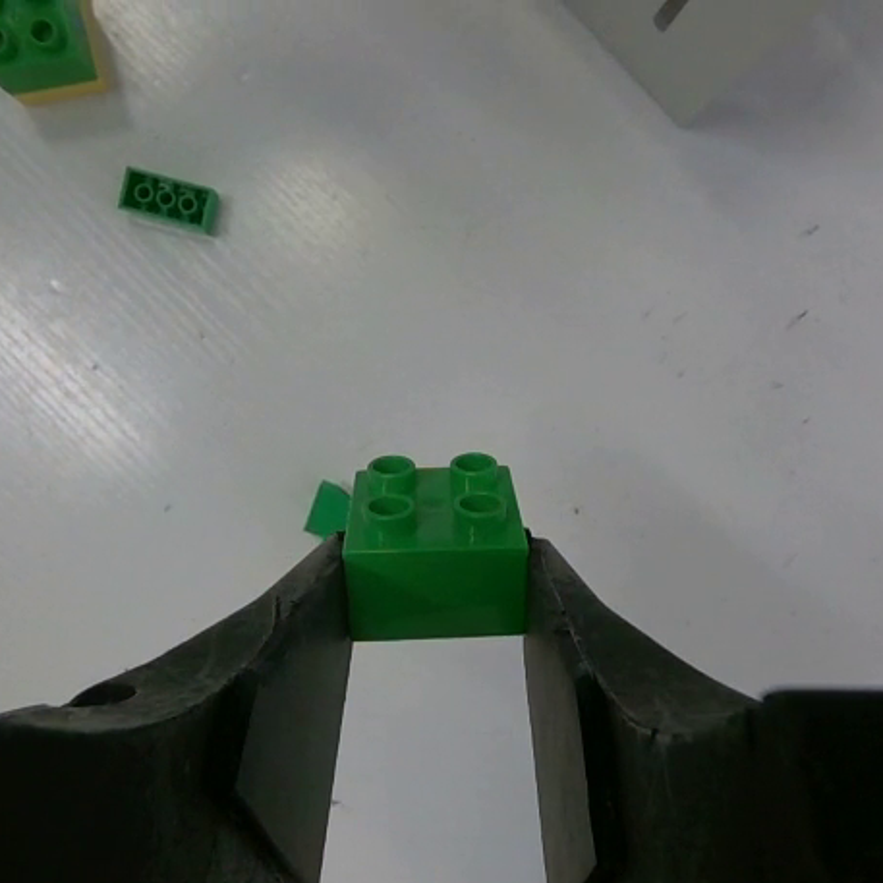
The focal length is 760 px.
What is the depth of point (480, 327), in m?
0.30
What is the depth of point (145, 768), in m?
0.05
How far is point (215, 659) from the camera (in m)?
0.09
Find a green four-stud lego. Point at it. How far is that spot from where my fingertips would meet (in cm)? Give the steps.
Where the fingertips would meet: pixel (438, 554), depth ~ 14.9 cm
Green four-stud lego: pixel (435, 549), depth ~ 12.9 cm
Ahead = object depth - fingertip depth = 12.9 - 14.9 = -2.0 cm
Right of the fingertips ~ 0.0 cm
Down from the fingertips ~ -0.3 cm
Straight-line distance = sqrt(ahead**2 + right**2 + down**2) = sqrt((-2.0)**2 + 0.0**2 + (-0.3)**2) = 2.0 cm
